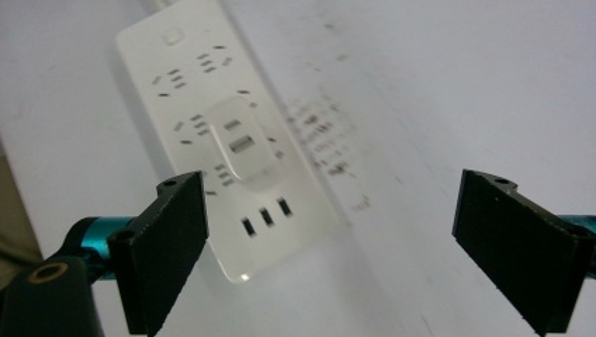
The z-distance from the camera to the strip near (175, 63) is 23.2 cm.
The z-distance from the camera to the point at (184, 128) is 22.2 cm.
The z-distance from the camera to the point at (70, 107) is 26.1 cm.
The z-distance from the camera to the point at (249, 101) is 22.3 cm.
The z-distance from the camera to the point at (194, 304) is 22.7 cm.
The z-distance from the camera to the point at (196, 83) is 22.8 cm.
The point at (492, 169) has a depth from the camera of 23.4 cm.
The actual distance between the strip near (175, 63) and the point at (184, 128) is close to 5.3 cm.
